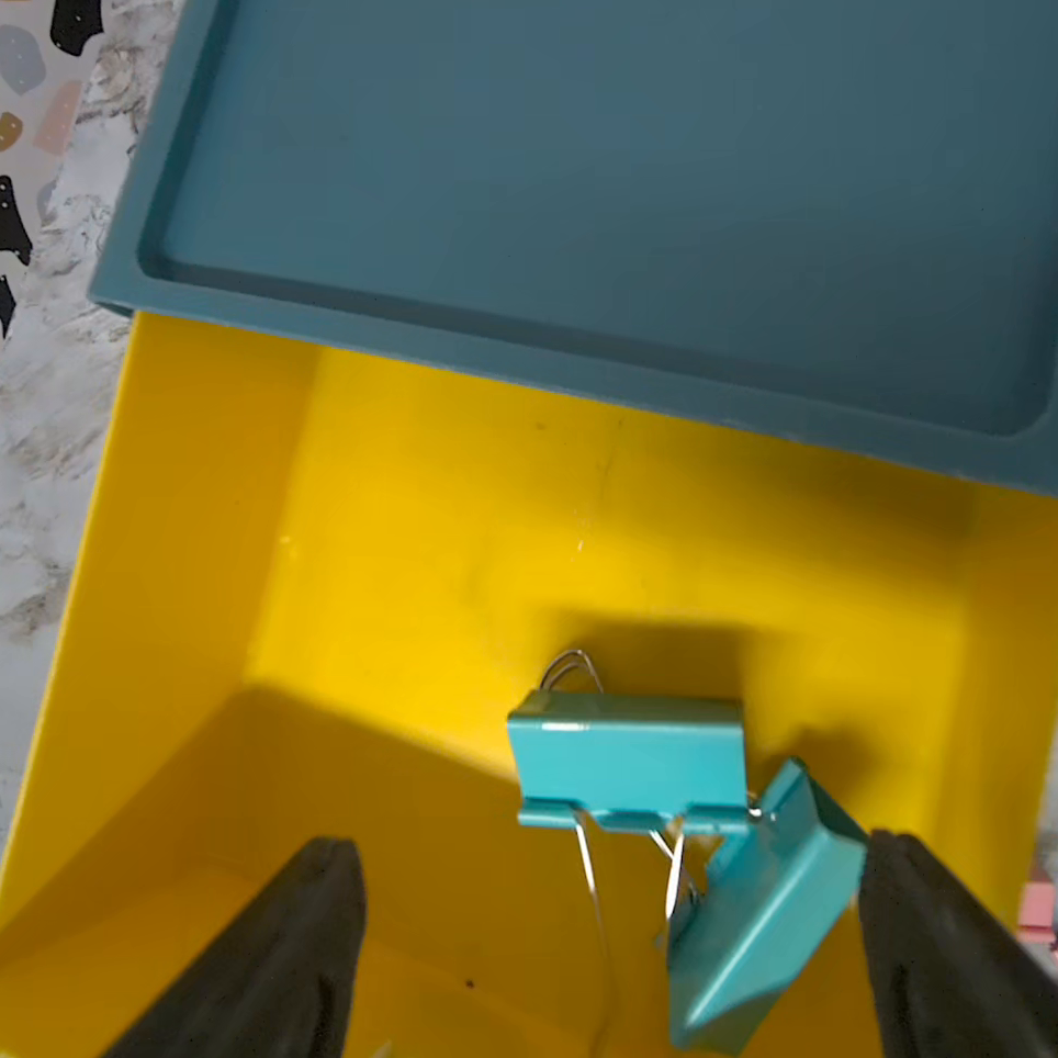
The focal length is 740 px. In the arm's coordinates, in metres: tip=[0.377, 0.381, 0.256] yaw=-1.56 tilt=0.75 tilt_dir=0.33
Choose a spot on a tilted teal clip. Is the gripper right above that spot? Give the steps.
Tilted teal clip: at (763, 918)
Going straight down, the gripper lands at: (703, 788)
Gap right in the image ≈ 0.012 m
Gap up in the image ≈ -0.020 m
Image right, in the arm's axes = (cos(yaw), sin(yaw)) = (cos(-1.56), sin(-1.56)) = (0.011, -1.000)
Image up, in the arm's axes = (-sin(yaw), cos(yaw)) = (1.000, 0.011)
Move = gap right * image right + gap up * image up = 0.012 * (0.011, -1.000) + (-0.020) * (1.000, 0.011) = (-0.020, -0.012) m
New position = tip + move = (0.377, 0.381) + (-0.020, -0.012) = (0.357, 0.369) m
Distance to move = sqrt((-0.020)^2 + (-0.012)^2) = 0.023 m
Lined up (within 0.02 m)? 0.023 >= 0.02, so no
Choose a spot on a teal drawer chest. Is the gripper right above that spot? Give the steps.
Teal drawer chest: at (637, 82)
Going straight down, the gripper lands at: (703, 788)
Gap right in the image ≈ 0.001 m
Gap up in the image ≈ 0.114 m
Image right, in the arm's axes = (cos(yaw), sin(yaw)) = (cos(-1.56), sin(-1.56)) = (0.011, -1.000)
Image up, in the arm's axes = (-sin(yaw), cos(yaw)) = (1.000, 0.011)
Move = gap right * image right + gap up * image up = 0.001 * (0.011, -1.000) + 0.114 * (1.000, 0.011) = (0.114, 0.000) m
New position = tip + move = (0.377, 0.381) + (0.114, 0.000) = (0.491, 0.381) m
Distance to move = sqrt(0.114^2 + 0.000^2) = 0.114 m
Lined up (within 0.02 m)? 0.114 >= 0.02, so no
